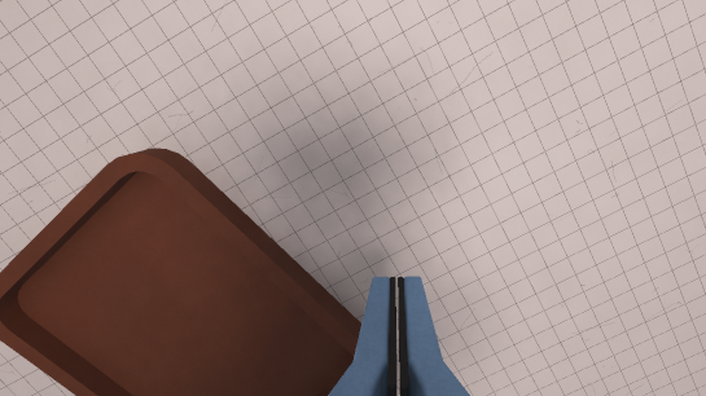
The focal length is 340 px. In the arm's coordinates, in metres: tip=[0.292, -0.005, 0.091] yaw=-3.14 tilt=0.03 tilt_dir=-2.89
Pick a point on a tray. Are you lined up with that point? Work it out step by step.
Tray: at (167, 294)
Going straight down, the gripper lands at: (393, 243)
Offset right in the image ≈ -0.085 m
Offset up in the image ≈ -0.017 m
Image right, in the arm's axes = (cos(yaw), sin(yaw)) = (cos(-3.14), sin(-3.14)) = (-1.000, -0.002)
Image up, in the arm's axes = (-sin(yaw), cos(yaw)) = (0.002, -1.000)
Move = offset right · image right + offset up · image up = -0.085 · (-1.000, -0.002) + (-0.017) · (0.002, -1.000) = (0.085, 0.017) m
New position = tip + move = (0.292, -0.005) + (0.085, 0.017) = (0.377, 0.012) m
Length of the move = √(0.085² + 0.017²) = 0.087 m
Lined up (within 0.02 m)? 0.087 ≥ 0.02, so no
